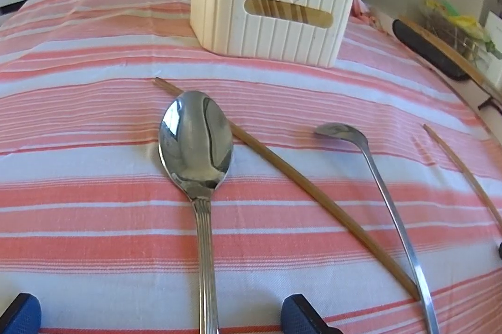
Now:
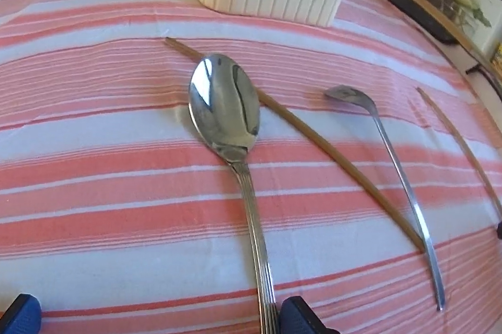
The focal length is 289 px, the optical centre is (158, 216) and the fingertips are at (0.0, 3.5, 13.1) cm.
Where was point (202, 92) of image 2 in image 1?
[171, 127]
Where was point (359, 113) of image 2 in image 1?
[350, 151]
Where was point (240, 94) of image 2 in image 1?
[208, 128]
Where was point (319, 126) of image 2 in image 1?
[301, 164]
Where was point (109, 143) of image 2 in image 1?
[78, 175]
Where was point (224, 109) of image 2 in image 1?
[191, 144]
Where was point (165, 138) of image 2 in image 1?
[132, 173]
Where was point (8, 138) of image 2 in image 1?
out of view
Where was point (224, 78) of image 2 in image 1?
[195, 112]
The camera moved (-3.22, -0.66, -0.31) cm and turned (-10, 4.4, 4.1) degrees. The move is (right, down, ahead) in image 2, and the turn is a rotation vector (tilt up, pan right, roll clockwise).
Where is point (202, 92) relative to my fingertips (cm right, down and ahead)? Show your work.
Match in image 1: (171, 127)
Lens distortion: small
With the camera's turn undone = (171, 127) rotated by (10, -4.4, -4.1) degrees = (140, 68)
Parallax in x = 140 - 202 = -62 px
Pixels from centre = 140 - 158 = -18 px
Depth = (focal length * move right - pixels from centre * move ahead) / parallax = (289 * (-3.22) - (-18) * (-0.31)) / (-62) = (-930.58 - 5.58) / (-62) = -936.16 / (-62) = 15.1 cm
Right of the camera: about 2.5 cm
Down from the camera: about -7.0 cm
From the fingertips = (right, down, depth) - fingertips = (2.5, -7.0, 15.1) - (0.0, 3.5, 13.1) = (2.5, -10.5, 2.0) cm
Between the fingers? no
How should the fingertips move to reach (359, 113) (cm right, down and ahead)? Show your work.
Match in image 1: (350, 151)
Lens distortion: too large to triangulate
Depth: about 16.9 cm
Right of the camera: about 15.2 cm
Down from the camera: about -7.8 cm
From the fingertips = (right, down, depth) - fingertips = (15.2, -7.8, 16.9) - (0.0, 3.5, 13.1) = (15.2, -11.3, 3.8) cm
Between the fingers? no
